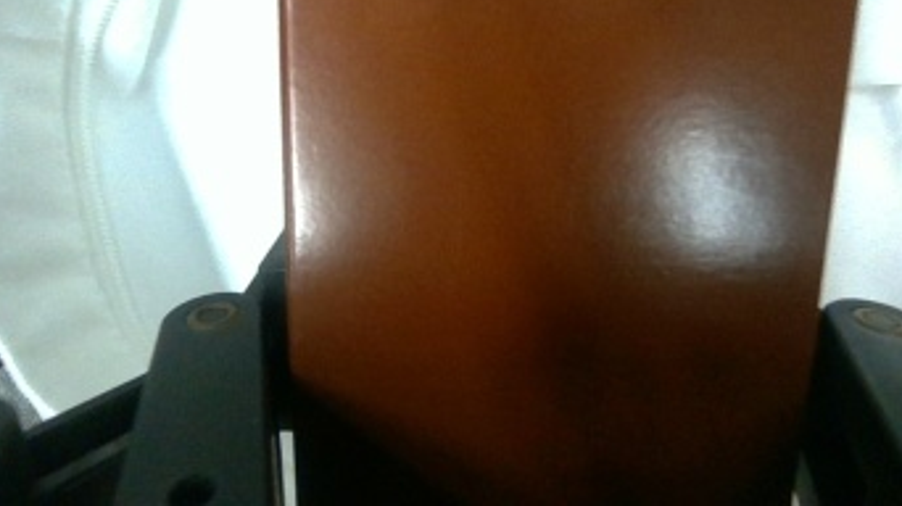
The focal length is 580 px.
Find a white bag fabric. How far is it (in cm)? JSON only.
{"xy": [90, 112], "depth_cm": 13.5}
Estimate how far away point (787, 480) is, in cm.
7.1
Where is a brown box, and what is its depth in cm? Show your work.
Position in the image: (571, 177)
Edge pixels: (288, 189), (832, 189)
Apparent span = 832 - 288 = 544 px
Actual span: about 6.3 cm
Depth = focal length * actual span / apparent span = 580 * 6.3 / 544 = 6.7 cm
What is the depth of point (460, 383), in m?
0.071
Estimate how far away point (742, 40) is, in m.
0.063
